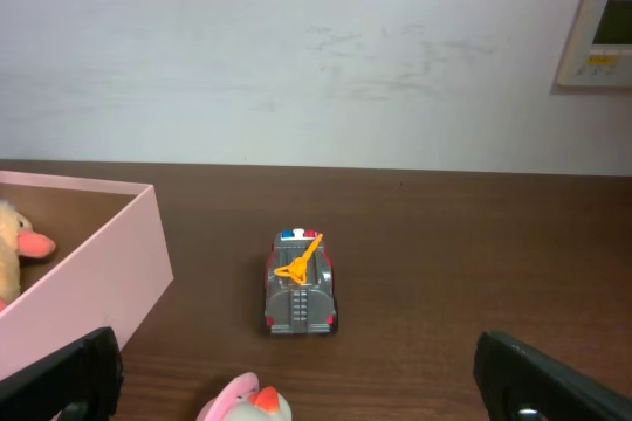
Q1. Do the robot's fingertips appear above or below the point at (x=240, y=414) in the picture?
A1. Above.

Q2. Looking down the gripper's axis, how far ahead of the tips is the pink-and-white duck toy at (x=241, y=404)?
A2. About 8.2 centimetres.

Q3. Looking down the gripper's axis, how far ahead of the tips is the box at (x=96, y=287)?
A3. About 14.1 centimetres.

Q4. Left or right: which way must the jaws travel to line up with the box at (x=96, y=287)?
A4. Left.

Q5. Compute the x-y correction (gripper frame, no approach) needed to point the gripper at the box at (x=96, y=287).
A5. Left: 14.2 centimetres; down: 8.5 centimetres.

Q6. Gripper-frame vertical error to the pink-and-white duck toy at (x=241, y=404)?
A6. Down: 12.5 centimetres.

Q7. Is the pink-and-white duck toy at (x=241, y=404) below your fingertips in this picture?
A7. Yes.

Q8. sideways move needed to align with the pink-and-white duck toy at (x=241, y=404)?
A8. Left: 3.6 centimetres.

